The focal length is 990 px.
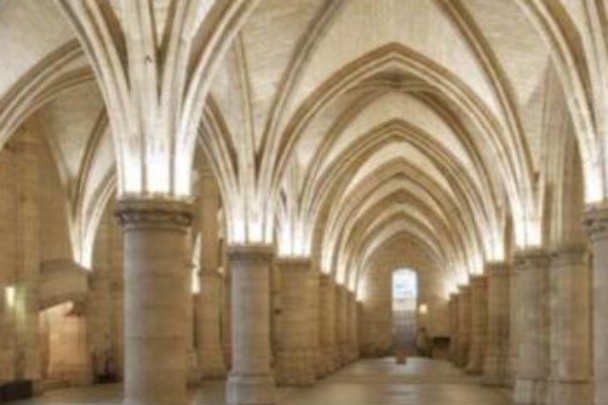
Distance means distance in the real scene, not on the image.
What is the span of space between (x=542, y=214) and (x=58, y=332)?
1675 centimetres

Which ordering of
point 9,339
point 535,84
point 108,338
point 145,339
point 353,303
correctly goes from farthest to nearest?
point 353,303 → point 108,338 → point 9,339 → point 535,84 → point 145,339

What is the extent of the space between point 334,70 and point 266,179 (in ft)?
10.1

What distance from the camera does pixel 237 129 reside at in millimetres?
23336

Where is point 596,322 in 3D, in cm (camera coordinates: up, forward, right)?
(-174, 1404, 427)

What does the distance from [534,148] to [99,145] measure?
13.5 m

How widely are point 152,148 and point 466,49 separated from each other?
9940 mm

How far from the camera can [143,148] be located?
1435 centimetres

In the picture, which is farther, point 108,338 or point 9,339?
point 108,338

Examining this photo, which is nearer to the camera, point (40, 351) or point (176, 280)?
point (176, 280)

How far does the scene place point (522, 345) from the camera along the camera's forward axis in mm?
22575

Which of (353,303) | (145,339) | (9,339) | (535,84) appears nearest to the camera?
(145,339)

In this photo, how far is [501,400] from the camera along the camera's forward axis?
23265 mm

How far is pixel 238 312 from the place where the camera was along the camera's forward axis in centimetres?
2299

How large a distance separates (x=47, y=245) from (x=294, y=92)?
1052cm

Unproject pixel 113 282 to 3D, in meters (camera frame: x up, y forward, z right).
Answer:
(-2.63, 32.55, -6.17)

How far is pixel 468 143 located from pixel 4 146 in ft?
43.1

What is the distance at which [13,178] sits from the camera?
89.3ft

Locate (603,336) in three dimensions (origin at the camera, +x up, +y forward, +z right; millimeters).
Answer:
(-1912, 13775, 4297)

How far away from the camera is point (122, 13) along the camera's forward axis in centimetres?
1431

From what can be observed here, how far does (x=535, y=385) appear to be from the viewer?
70.5 ft

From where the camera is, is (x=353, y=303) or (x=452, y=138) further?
(x=353, y=303)

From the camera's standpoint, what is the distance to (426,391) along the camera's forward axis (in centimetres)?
2652
